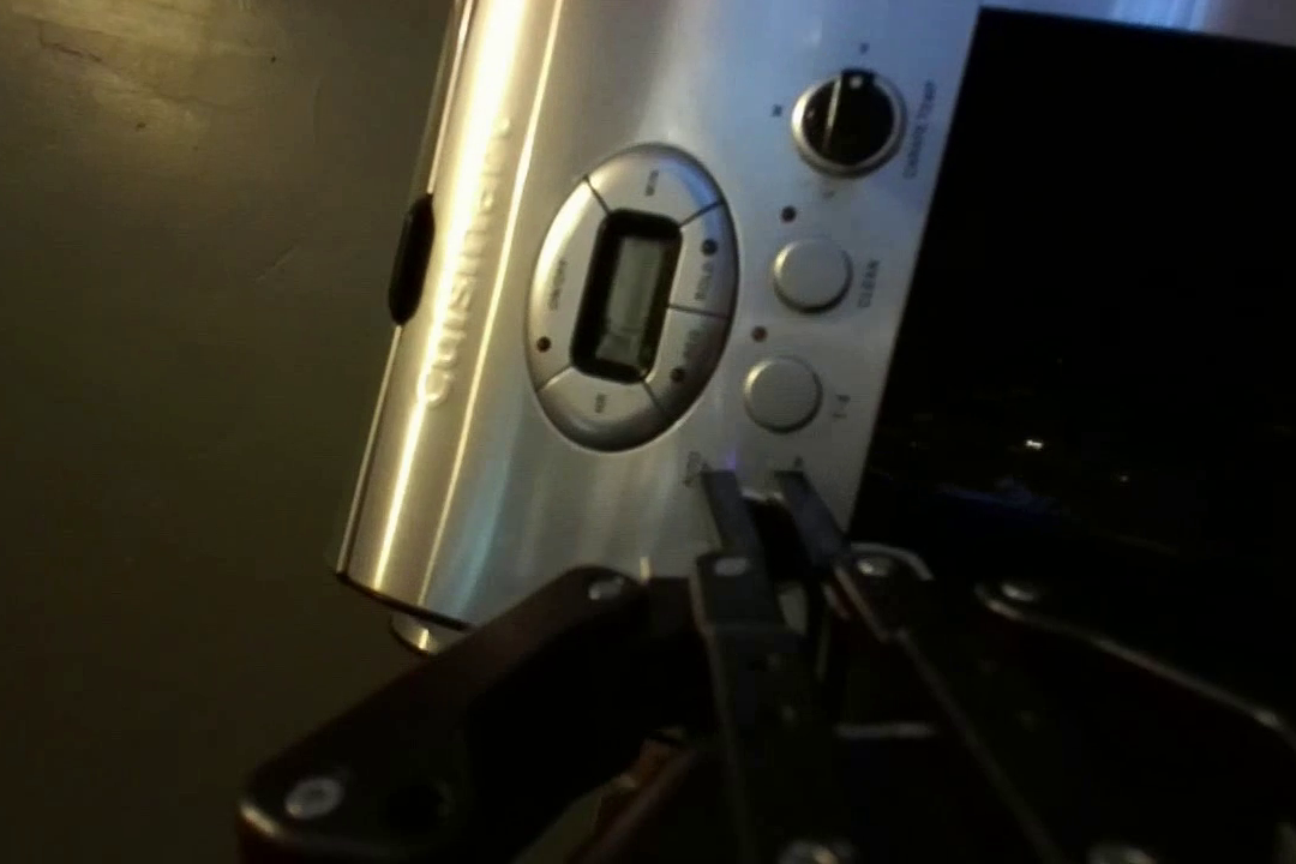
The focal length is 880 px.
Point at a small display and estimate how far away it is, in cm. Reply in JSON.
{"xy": [635, 297], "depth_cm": 18.2}
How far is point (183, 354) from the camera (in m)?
0.491
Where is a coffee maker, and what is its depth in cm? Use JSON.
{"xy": [523, 479], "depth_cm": 18.4}
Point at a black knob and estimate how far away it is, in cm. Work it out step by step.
Position in the image: (849, 120)
Opposite edges: (799, 150), (898, 99)
Apparent span = sqrt((898 - 799)^2 + (150 - 99)^2) = 111 px
Physical span ≈ 2.0 cm
Distance from the camera = focal length * physical span / apparent span = 880 * 2.0 / 111 = 15.9 cm
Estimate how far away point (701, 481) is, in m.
0.169
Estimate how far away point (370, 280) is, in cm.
47.5
